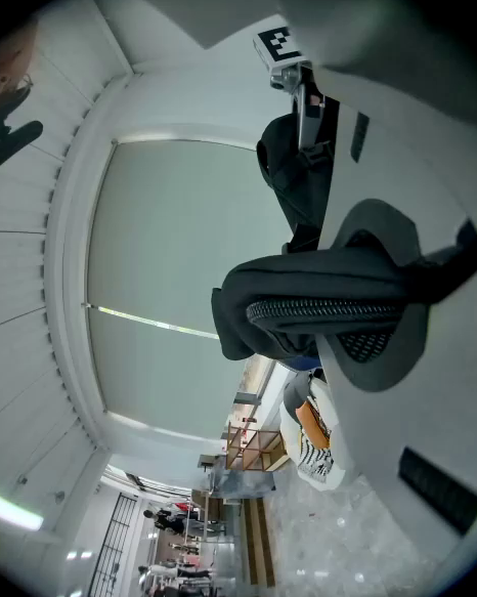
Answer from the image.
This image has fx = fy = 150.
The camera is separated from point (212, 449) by 164.0 centimeters.
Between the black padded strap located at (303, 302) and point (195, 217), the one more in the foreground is the black padded strap located at (303, 302).
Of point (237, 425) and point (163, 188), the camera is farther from point (237, 425).
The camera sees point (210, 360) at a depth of 146.3 centimeters.
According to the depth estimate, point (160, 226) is 118.5 centimeters from the camera.
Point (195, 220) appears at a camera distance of 119.8 centimeters.
